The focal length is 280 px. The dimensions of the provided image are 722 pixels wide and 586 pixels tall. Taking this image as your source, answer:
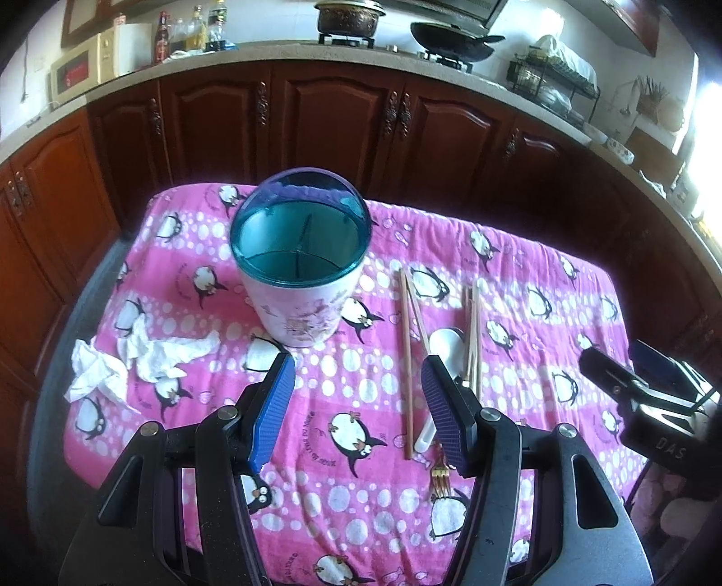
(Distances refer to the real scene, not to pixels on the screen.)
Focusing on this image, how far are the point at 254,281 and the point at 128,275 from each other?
288 mm

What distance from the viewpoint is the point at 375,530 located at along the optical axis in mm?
172

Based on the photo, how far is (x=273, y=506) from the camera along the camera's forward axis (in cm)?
17.5

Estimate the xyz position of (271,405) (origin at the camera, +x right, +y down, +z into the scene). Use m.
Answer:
(-0.030, 0.038, 0.088)

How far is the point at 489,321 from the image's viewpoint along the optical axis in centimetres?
34.2

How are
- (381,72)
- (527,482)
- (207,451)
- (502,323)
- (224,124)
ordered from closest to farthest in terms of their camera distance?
(207,451) < (527,482) < (502,323) < (381,72) < (224,124)

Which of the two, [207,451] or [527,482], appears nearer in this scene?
[207,451]

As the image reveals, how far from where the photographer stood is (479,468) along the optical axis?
6.4 cm

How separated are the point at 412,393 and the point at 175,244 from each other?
0.355m

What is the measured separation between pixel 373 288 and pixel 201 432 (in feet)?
0.964

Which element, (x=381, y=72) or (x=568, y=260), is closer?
(x=568, y=260)

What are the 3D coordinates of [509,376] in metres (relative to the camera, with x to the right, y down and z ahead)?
(0.184, 0.099, 0.290)

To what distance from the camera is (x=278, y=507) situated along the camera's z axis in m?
0.175

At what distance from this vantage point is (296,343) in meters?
0.275

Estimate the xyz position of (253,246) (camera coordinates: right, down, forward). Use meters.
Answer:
(-0.090, -0.042, 0.228)

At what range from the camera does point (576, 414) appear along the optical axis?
258 millimetres

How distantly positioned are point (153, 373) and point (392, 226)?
343 millimetres

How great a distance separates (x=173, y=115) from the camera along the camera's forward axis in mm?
631

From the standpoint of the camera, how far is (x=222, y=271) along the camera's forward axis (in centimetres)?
32.3

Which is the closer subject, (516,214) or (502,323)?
(502,323)

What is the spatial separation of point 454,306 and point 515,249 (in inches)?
5.99

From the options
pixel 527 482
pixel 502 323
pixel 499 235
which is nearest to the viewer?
pixel 527 482

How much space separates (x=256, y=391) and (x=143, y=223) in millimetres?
437
